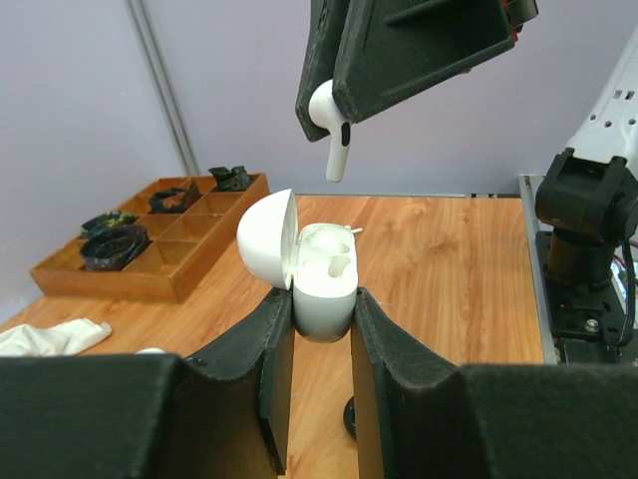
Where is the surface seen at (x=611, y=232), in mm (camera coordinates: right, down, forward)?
(281, -11, 377)

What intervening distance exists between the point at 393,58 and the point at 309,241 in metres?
0.064

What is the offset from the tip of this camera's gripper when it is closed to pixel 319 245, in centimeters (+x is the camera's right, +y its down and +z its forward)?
(-0.1, -1.7, -1.7)

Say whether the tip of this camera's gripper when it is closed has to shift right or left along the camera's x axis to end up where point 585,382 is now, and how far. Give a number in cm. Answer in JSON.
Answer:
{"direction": "right", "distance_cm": 2.3}

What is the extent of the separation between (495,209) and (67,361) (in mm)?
674

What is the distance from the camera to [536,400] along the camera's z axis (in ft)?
0.103

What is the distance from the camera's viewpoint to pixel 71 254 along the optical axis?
646mm

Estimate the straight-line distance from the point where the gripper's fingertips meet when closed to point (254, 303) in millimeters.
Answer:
386

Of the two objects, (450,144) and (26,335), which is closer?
(26,335)

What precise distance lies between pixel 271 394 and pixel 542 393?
6.4 cm

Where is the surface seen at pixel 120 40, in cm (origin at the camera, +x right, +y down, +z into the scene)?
(-40.1, -39.6, 75.2)

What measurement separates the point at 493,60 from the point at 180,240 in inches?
23.03

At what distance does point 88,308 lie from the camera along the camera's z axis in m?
0.563

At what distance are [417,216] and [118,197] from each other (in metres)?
0.584

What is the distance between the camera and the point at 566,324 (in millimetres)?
398

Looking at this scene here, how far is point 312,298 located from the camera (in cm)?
11.5

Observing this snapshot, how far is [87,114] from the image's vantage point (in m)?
0.698

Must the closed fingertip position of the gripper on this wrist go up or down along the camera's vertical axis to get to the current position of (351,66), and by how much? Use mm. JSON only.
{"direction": "up", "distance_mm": 69}

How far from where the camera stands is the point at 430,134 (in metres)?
0.738

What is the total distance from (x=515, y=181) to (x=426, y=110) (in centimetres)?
21.7

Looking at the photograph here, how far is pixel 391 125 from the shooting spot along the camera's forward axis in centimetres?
75.1

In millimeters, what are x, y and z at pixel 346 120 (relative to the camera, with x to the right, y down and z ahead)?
(6, -36, 114)

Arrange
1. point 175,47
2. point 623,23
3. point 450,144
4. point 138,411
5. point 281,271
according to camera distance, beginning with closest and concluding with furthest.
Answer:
1. point 138,411
2. point 281,271
3. point 623,23
4. point 450,144
5. point 175,47

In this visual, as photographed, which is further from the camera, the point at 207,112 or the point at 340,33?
the point at 207,112

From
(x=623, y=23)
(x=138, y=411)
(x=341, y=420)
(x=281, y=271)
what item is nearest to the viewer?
(x=138, y=411)

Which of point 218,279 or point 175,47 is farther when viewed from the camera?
point 175,47

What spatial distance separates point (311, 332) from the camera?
0.406ft
